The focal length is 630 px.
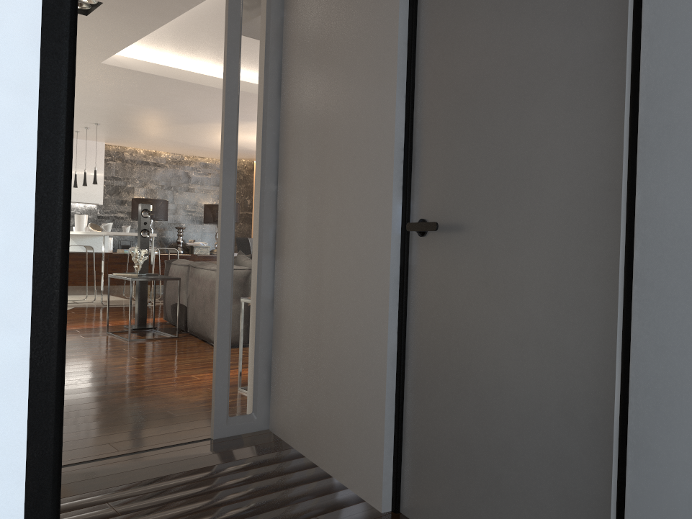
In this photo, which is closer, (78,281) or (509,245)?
(509,245)

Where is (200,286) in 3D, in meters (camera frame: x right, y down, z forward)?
(-1.29, 0.24, 5.83)

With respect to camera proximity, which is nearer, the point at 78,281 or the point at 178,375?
the point at 178,375

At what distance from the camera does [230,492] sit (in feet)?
7.63

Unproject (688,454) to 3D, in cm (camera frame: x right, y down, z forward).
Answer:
(54, 31, 95)

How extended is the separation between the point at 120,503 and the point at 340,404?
811 mm

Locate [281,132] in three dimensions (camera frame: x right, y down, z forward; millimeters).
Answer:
(-306, -610, 3068)

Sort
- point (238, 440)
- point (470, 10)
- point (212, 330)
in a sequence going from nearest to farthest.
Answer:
point (470, 10)
point (238, 440)
point (212, 330)

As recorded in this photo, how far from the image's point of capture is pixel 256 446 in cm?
286

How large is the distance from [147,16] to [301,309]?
2971 mm

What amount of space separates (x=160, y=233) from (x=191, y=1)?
315 inches

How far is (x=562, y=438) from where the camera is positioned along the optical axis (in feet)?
4.91

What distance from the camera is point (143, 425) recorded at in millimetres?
3181

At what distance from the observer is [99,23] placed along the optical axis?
4.90 metres

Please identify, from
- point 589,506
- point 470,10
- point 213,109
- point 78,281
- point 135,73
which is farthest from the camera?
point 78,281

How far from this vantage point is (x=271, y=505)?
87.0 inches

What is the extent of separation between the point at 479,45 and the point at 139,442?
7.28 ft

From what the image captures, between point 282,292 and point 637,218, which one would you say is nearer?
point 637,218

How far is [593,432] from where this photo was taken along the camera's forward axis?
1.41 meters

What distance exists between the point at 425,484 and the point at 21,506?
1720mm

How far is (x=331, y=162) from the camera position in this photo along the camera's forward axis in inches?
101

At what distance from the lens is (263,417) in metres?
3.11

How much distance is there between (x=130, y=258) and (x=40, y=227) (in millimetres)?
10901
